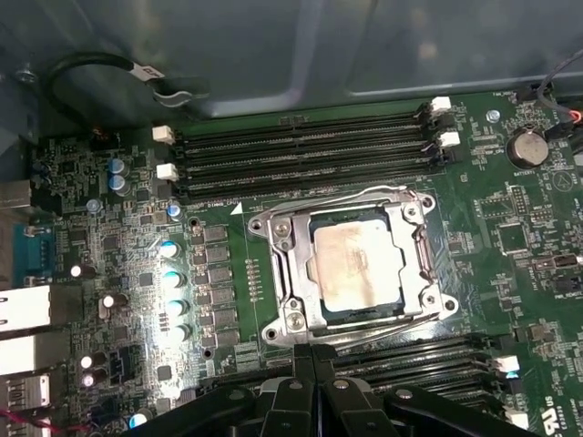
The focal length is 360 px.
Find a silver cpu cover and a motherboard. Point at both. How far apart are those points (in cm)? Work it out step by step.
Silver cpu cover: at (351, 254), depth ≈ 18.2 cm
Motherboard: at (221, 243), depth ≈ 18.5 cm
Difference across the image ≈ 6.6 cm
Depth difference = 18.5 − 18.2 = 0.3 cm
Total distance = √(difference across the image² + depth difference²) = √(6.6² + 0.3²) = 6.6 cm
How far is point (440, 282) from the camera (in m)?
0.19
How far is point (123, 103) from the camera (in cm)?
17.3
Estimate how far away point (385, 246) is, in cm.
18.4
